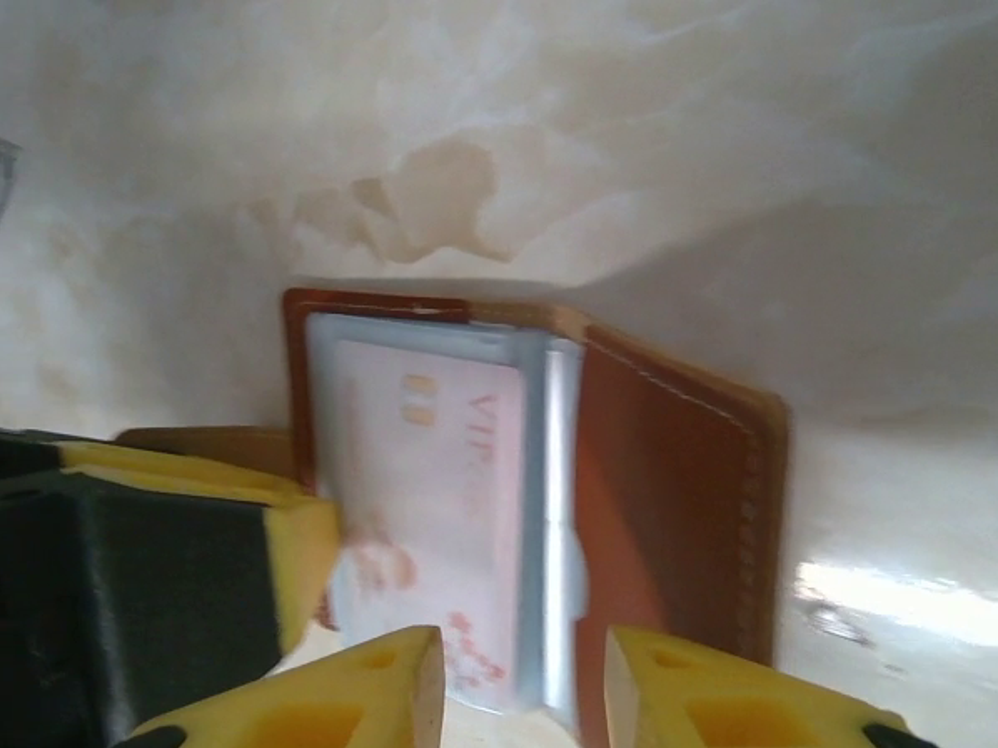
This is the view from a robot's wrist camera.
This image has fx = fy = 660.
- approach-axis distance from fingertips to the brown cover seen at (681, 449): 1.7 in
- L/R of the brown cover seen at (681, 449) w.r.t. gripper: right
